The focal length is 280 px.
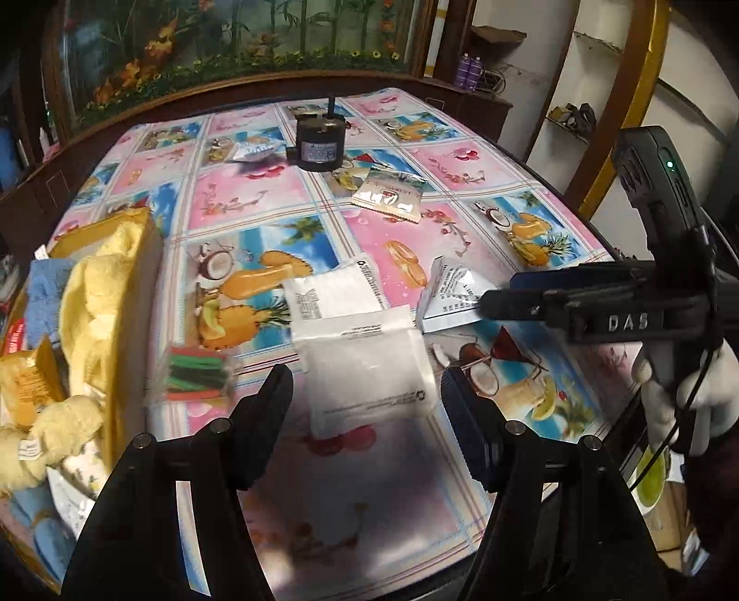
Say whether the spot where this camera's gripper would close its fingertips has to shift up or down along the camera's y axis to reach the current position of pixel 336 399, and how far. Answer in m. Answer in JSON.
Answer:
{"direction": "down", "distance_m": 0.021}

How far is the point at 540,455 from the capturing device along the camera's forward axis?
0.058 m

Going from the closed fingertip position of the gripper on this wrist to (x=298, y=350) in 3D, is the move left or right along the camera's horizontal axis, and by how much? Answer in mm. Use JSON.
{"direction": "left", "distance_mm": 42}

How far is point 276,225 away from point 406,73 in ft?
4.799

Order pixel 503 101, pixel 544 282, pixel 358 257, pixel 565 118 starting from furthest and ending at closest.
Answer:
pixel 503 101
pixel 565 118
pixel 358 257
pixel 544 282

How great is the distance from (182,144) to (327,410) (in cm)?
49.7

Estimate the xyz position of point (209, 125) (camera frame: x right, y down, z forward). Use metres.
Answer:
(-0.309, -0.351, 0.418)

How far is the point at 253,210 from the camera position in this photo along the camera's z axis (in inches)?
10.11

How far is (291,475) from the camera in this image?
130mm

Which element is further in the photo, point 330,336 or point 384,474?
point 330,336

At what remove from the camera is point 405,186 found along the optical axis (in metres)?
0.288

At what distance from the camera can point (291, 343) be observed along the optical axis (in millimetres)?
179

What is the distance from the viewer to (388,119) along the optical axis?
1.531ft

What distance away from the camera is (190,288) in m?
0.194

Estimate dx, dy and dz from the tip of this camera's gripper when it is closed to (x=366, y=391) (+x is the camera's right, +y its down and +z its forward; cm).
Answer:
(0.1, 1.7, 3.1)

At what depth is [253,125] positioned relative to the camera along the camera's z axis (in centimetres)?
41.4

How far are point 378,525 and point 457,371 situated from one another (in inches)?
3.78

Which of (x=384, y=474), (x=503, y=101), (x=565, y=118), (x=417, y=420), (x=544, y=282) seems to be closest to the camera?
(x=384, y=474)

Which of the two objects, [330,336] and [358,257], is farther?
[358,257]

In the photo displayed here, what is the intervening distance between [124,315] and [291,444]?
0.416 feet

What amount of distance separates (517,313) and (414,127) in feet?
1.446

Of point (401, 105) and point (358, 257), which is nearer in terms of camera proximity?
point (358, 257)

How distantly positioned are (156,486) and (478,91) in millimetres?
1835

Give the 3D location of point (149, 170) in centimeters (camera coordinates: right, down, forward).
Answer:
(-32.8, -20.0, 30.4)

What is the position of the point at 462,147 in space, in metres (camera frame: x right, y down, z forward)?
(0.158, -0.255, 0.399)

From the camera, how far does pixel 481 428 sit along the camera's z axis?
0.074 metres

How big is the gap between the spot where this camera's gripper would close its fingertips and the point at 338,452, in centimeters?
5.1
